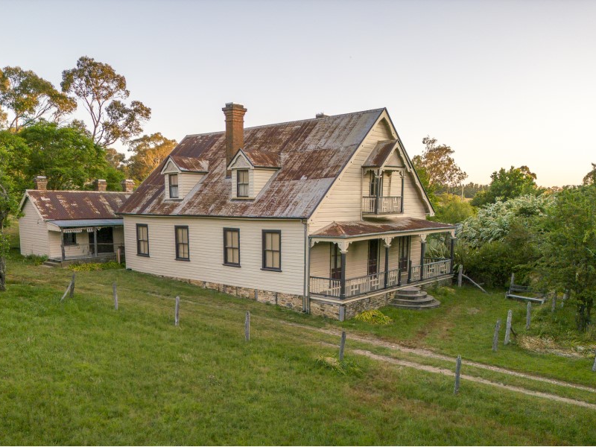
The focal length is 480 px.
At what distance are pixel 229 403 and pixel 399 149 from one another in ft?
52.2

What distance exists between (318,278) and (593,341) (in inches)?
372

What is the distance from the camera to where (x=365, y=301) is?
20.4 meters

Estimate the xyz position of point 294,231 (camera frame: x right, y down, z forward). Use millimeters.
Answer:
(-153, 326, 20020)

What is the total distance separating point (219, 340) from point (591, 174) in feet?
51.2

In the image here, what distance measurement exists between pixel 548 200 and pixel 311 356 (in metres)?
22.9

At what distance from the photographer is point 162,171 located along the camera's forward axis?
2570 centimetres

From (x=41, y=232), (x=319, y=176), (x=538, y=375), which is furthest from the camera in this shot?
(x=41, y=232)

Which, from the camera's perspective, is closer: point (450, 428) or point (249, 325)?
point (450, 428)

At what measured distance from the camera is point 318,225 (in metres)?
20.0

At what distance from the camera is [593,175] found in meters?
19.0

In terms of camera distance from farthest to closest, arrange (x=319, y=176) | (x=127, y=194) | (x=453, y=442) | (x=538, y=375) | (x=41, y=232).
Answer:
(x=127, y=194), (x=41, y=232), (x=319, y=176), (x=538, y=375), (x=453, y=442)

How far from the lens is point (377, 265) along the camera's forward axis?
79.5 ft

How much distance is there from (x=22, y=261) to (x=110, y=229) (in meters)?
5.51

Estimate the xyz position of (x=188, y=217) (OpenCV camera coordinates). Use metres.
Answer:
(-5.46, -0.28, 23.54)

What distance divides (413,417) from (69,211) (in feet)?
84.8

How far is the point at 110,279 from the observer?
23.7 metres

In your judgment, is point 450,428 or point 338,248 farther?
point 338,248

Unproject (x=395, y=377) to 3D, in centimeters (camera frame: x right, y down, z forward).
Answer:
(247, 391, 1240)

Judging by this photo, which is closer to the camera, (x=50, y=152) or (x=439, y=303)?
(x=439, y=303)

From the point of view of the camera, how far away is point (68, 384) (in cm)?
1049

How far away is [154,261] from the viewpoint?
1009 inches

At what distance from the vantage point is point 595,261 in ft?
54.7
